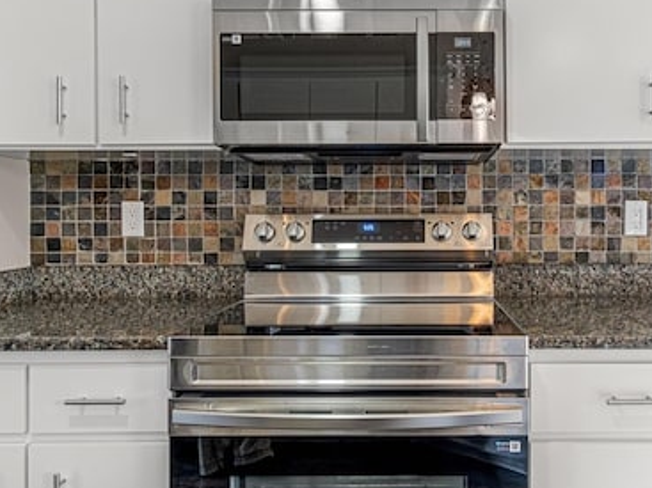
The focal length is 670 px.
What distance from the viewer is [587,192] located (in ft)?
6.84

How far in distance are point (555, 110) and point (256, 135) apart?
2.67 ft

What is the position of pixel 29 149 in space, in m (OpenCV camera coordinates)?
(-0.82, -0.27, 1.98)

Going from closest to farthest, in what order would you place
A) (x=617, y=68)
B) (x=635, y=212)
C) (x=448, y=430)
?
(x=448, y=430)
(x=617, y=68)
(x=635, y=212)

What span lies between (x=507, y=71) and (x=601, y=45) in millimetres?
271

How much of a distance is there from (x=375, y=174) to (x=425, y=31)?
0.57 m

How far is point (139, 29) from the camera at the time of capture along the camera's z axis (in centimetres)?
190

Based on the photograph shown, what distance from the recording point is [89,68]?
6.31ft

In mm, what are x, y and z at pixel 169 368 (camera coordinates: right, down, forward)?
(-350, 281, 1602)

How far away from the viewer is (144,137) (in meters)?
1.92

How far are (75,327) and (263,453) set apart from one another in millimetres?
604

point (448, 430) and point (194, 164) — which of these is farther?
point (194, 164)

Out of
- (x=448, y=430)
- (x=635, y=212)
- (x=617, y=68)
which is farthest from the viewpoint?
(x=635, y=212)

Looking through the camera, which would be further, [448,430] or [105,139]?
[105,139]

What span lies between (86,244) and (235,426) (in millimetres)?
1040

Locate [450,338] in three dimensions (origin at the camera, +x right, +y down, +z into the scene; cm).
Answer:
(28, 21, 150)

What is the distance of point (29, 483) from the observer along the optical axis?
5.49ft

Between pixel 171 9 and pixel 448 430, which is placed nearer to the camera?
pixel 448 430

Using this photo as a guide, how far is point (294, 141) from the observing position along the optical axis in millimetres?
1778

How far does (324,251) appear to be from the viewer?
1985 mm

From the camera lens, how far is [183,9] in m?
1.88

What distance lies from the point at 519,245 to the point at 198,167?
3.52ft

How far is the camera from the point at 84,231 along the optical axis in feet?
7.54
